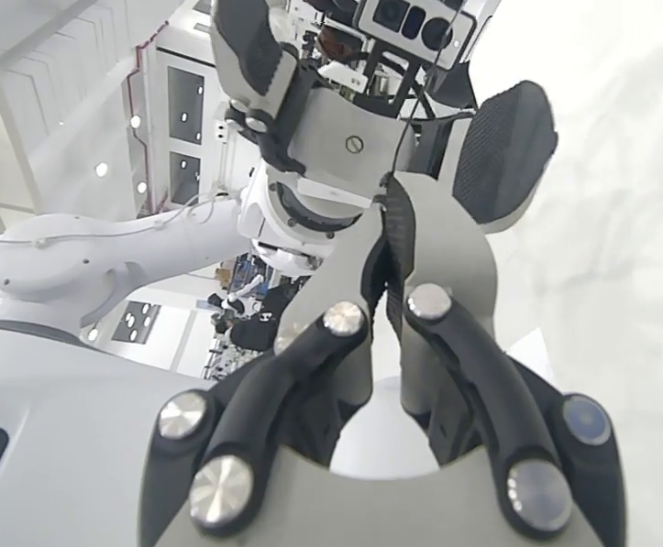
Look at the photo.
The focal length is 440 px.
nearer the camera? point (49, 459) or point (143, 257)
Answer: Should be point (49, 459).
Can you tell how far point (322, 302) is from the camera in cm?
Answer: Maybe 9.6 centimeters.
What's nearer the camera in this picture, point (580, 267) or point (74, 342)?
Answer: Pretty sure it's point (580, 267).
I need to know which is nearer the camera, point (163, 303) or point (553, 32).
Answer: point (553, 32)
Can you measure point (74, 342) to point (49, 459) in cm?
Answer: 13.5 centimeters
